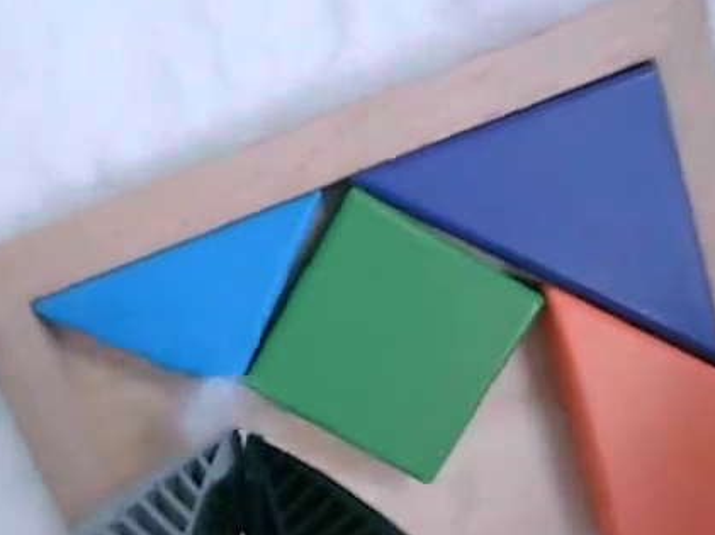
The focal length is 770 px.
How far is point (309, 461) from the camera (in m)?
0.128
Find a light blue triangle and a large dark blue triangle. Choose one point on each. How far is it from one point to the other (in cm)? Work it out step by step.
Light blue triangle: at (189, 292), depth: about 11.5 cm
Large dark blue triangle: at (568, 194), depth: about 11.4 cm
Gap in the image plane: about 5.8 cm
Depth gap = 11.5 - 11.4 = 0.1 cm
Distance = sqrt(gap in the image plane^2 + depth gap^2) = sqrt(5.8^2 + 0.1^2) = 5.8 cm
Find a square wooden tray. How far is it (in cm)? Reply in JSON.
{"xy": [321, 152], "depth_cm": 11.2}
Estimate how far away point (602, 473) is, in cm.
12.3
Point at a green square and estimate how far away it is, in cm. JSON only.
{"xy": [398, 330], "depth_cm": 11.6}
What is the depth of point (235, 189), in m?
0.113
